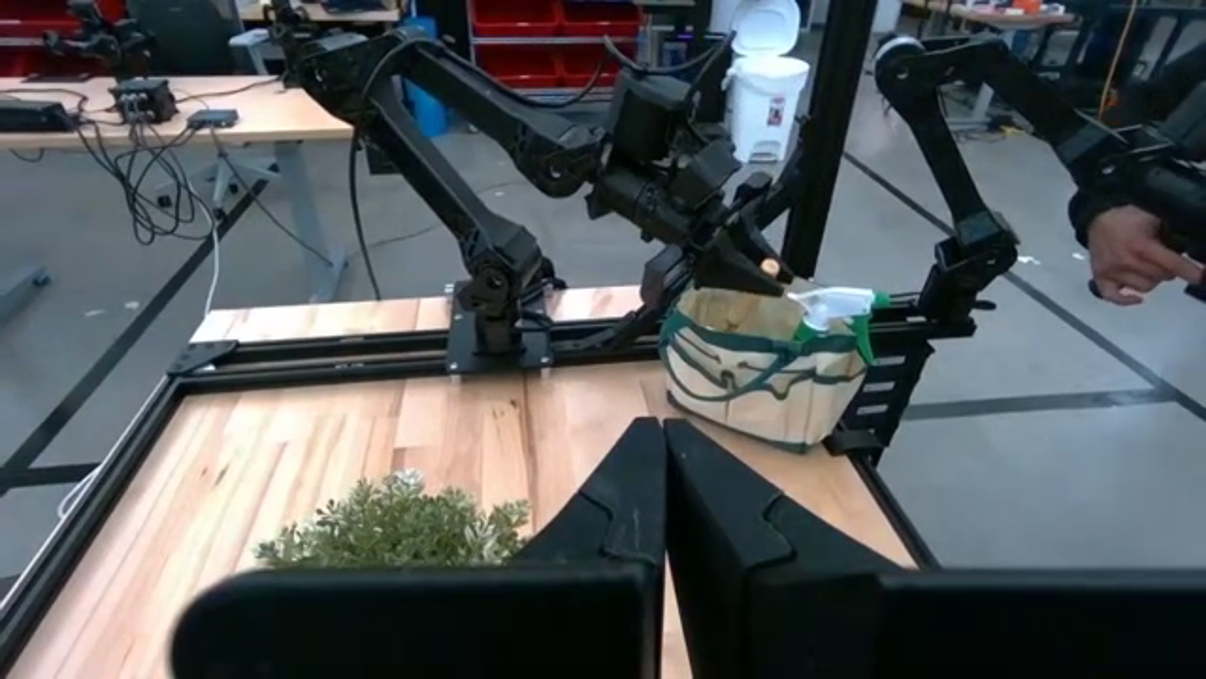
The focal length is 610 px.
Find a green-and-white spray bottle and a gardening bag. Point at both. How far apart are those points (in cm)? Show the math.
Green-and-white spray bottle: pixel (831, 302), depth ≈ 59.9 cm
Gardening bag: pixel (764, 383), depth ≈ 58.2 cm
Difference in the image plane ≈ 10.6 cm
Depth difference = 59.9 − 58.2 = 1.7 cm
Straight-line distance = √(difference in the image plane² + depth difference²) = √(10.6² + 1.7²) = 10.7 cm
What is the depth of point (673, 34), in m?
4.030
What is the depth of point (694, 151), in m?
0.549
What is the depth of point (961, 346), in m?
2.333
